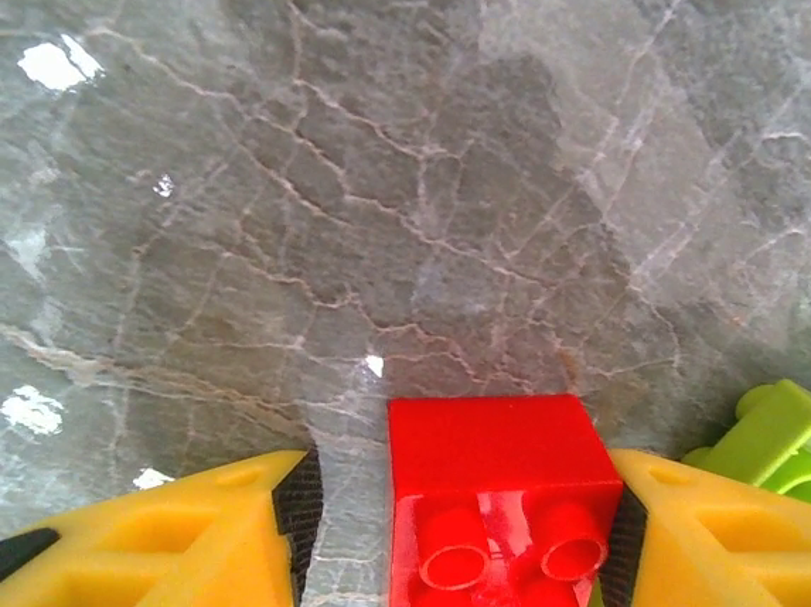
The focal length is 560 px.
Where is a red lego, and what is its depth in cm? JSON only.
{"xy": [496, 501], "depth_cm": 7.5}
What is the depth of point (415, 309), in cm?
8.1
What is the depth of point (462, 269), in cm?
7.9
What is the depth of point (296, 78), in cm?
6.5
